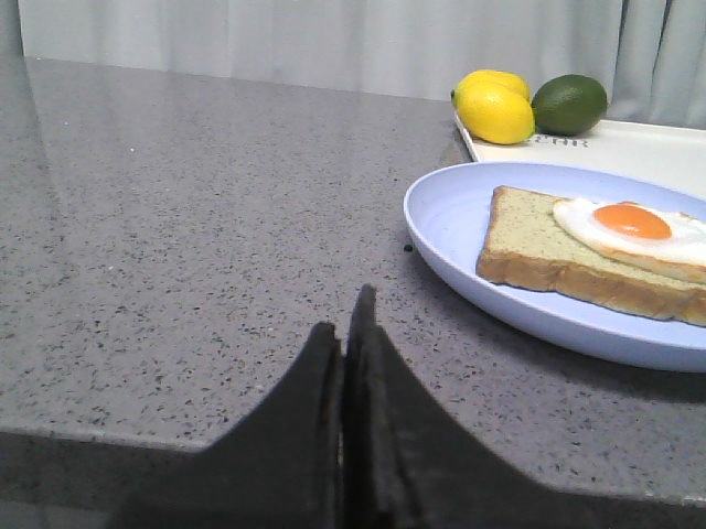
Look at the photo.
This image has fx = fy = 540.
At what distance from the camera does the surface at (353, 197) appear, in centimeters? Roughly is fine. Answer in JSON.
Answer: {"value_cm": 41}
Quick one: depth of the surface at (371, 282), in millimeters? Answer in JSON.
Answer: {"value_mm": 296}
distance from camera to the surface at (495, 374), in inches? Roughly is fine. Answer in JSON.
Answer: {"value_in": 9}
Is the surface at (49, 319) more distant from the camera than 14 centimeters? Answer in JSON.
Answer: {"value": true}
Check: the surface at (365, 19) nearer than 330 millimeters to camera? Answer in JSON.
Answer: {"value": false}
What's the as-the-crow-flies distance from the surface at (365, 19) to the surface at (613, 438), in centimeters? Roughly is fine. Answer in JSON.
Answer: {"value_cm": 65}
